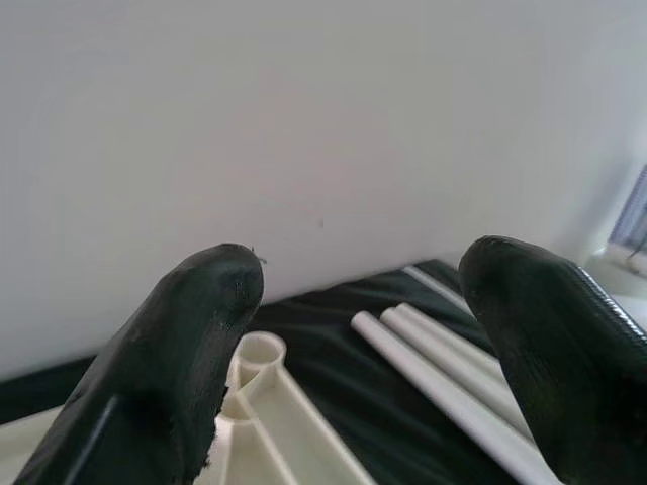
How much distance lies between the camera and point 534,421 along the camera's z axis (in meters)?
0.072

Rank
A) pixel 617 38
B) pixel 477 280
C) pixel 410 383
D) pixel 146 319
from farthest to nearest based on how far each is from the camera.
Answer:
pixel 617 38
pixel 410 383
pixel 477 280
pixel 146 319

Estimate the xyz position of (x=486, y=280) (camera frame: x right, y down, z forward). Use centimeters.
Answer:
(3.5, 0.9, 9.0)

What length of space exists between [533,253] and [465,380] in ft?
1.600

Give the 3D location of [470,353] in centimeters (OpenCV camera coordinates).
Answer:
(19.5, 15.6, 56.0)

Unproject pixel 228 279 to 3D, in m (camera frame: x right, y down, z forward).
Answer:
(-0.020, 0.008, 0.082)

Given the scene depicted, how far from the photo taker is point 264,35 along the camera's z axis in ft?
1.421

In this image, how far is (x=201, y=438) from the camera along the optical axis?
6.9cm

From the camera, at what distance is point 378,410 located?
0.468 metres

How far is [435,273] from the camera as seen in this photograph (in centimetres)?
83.9

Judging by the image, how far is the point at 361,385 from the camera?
50.3 centimetres

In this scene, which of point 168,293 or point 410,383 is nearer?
point 168,293

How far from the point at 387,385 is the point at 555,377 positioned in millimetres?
469

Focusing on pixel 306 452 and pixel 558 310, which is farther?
pixel 306 452

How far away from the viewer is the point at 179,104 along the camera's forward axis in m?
0.408

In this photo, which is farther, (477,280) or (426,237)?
(426,237)

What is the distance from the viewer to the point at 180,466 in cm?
6.4

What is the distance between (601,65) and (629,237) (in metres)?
0.563

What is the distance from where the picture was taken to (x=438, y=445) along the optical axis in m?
0.433

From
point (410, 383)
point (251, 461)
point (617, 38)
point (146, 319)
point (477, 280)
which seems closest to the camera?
point (146, 319)

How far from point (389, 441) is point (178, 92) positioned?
0.418 metres

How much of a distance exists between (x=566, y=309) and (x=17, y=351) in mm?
486
